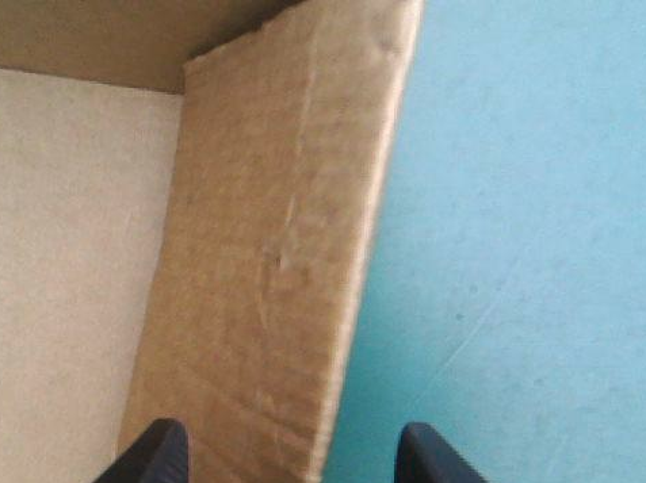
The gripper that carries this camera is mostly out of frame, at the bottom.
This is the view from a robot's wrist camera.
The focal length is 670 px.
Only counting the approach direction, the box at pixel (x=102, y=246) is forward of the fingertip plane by 11 centimeters.
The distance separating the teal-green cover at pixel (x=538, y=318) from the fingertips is 12 centimeters.
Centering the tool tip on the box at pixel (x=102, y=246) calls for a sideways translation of 6 centimeters to the left.
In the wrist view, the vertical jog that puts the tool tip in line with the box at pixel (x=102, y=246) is 1 centimeter up.
